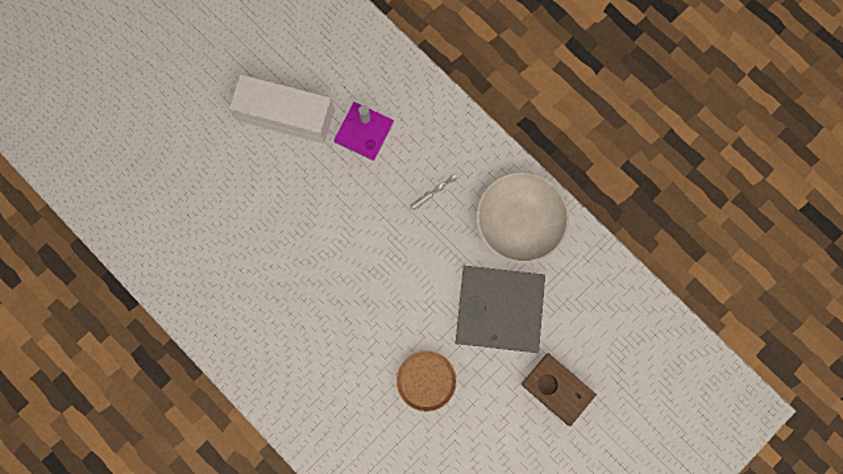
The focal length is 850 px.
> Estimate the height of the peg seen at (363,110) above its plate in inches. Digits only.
1.4
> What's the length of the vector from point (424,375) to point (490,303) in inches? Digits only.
5.2
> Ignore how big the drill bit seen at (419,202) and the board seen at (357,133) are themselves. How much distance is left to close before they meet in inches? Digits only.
3.2
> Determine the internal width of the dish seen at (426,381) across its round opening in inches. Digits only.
3.0
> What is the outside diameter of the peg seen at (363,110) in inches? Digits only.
0.5
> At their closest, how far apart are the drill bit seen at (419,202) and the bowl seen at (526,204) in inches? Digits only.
2.0
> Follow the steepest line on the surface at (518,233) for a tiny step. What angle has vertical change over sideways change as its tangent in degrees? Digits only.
0
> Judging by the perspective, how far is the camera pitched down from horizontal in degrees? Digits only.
79
